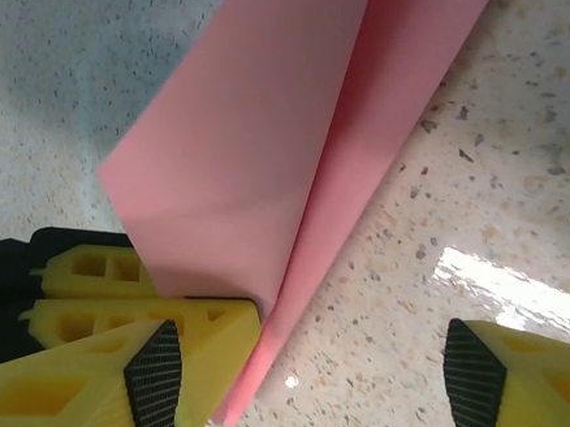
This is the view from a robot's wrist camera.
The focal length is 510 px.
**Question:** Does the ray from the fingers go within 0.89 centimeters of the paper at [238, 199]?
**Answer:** No

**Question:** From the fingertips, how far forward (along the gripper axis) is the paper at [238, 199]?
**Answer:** About 1.5 inches.

